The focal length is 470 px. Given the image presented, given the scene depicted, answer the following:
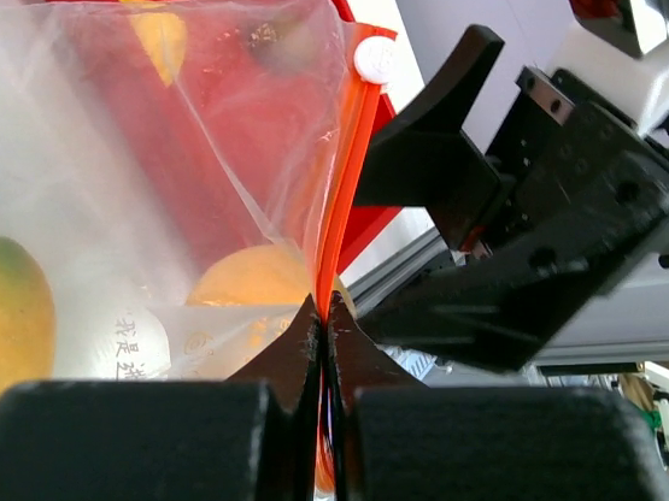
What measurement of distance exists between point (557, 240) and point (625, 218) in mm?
23

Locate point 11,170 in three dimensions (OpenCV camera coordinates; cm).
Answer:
(-20.5, -5.1, 29.2)

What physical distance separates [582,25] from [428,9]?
693 mm

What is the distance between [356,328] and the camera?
111 mm

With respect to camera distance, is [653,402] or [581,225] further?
[653,402]

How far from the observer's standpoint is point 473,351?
21.1cm

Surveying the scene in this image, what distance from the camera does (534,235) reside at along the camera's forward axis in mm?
180

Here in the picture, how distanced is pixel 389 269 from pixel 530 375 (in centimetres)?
46.2

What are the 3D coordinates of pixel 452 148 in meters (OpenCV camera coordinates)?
(0.064, -0.055, 0.256)

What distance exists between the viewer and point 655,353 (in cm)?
79.1

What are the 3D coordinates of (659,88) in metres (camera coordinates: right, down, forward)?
(0.120, -0.060, 0.172)

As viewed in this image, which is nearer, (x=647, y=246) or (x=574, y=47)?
(x=647, y=246)

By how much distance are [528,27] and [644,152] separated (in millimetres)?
683

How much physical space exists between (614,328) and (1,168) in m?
0.893

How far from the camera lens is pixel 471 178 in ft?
0.798

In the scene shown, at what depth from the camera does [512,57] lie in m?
0.763

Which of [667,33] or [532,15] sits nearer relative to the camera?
[667,33]

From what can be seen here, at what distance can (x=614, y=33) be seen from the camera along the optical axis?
0.179 m

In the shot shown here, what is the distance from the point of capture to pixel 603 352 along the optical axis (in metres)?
0.833

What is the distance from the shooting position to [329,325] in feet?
0.374

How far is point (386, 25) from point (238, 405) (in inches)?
30.98

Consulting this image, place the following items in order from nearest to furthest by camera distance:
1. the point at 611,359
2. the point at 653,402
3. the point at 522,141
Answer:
the point at 522,141 < the point at 611,359 < the point at 653,402

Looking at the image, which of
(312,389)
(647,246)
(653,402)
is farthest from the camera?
(653,402)
